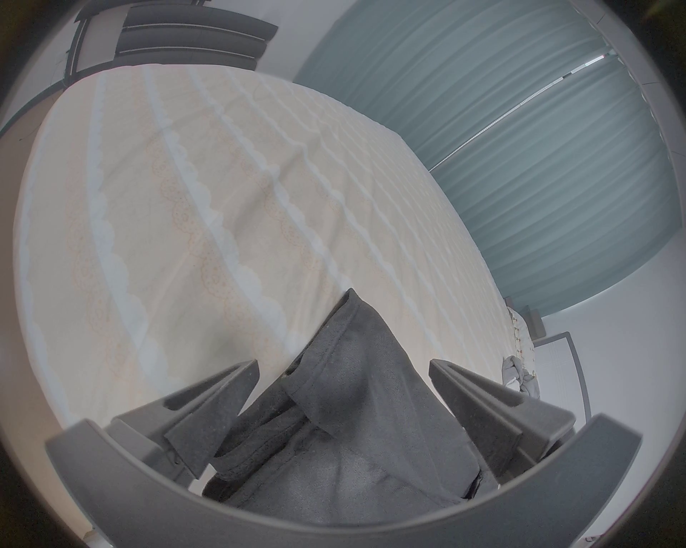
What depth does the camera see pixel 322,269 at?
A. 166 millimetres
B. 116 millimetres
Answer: A
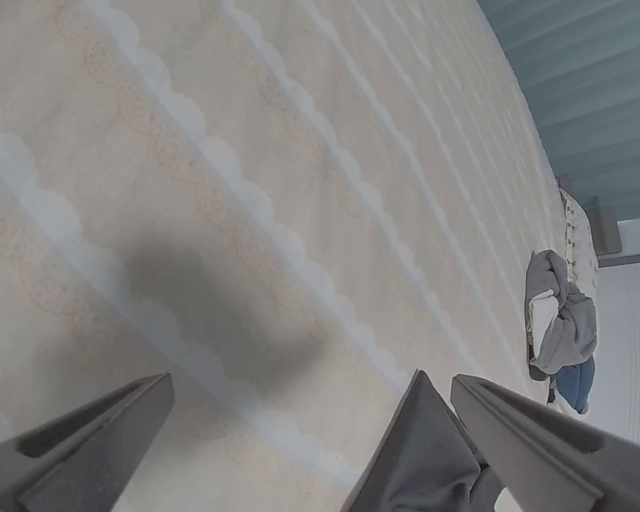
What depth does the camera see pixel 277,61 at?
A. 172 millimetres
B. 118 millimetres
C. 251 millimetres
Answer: A
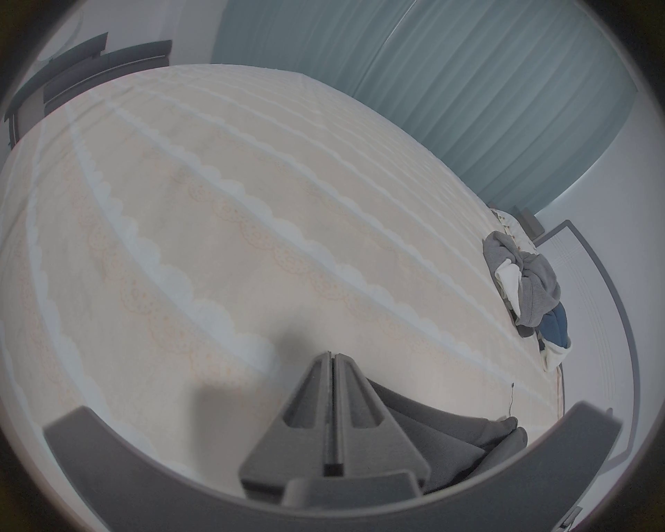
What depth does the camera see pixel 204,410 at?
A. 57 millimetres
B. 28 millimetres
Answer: A
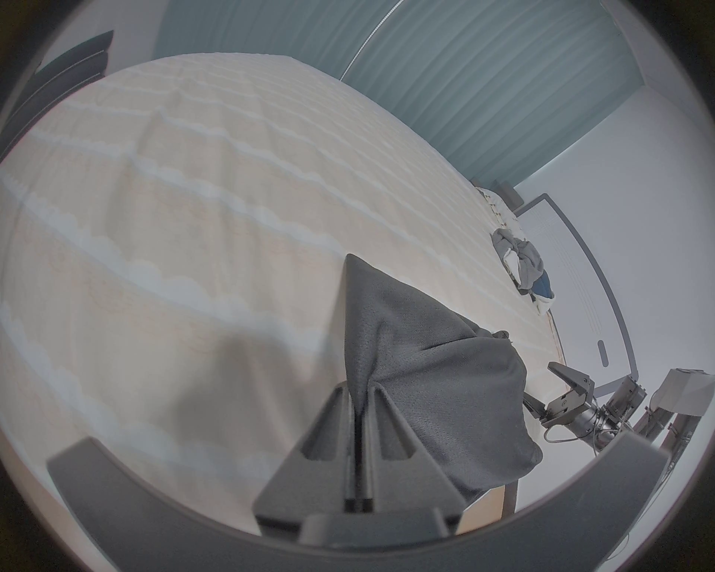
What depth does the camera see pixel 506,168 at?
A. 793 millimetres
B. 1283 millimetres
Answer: B
